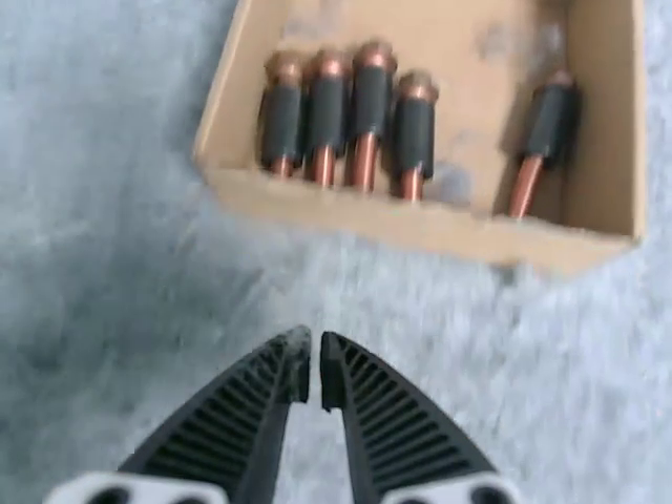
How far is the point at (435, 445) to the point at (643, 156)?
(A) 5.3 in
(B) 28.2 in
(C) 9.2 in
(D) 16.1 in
A
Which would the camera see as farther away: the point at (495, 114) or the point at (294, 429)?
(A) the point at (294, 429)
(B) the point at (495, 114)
B
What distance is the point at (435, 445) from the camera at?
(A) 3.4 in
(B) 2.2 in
A
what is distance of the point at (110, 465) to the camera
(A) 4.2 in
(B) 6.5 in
B
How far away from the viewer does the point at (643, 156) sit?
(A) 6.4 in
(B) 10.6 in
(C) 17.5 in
A
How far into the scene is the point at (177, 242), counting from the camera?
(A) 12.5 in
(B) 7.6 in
B
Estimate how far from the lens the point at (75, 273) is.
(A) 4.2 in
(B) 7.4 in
B
